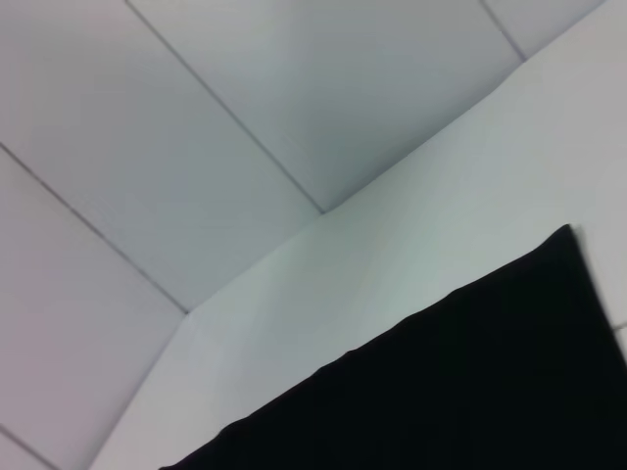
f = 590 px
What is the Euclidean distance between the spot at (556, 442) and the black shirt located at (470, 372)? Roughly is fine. about 4 in
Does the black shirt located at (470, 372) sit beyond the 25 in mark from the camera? no
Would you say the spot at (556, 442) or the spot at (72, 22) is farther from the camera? the spot at (72, 22)
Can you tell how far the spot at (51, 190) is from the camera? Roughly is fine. about 45 in
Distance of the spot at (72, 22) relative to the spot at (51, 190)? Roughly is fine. about 13 in
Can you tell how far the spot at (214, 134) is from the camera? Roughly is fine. about 39 in
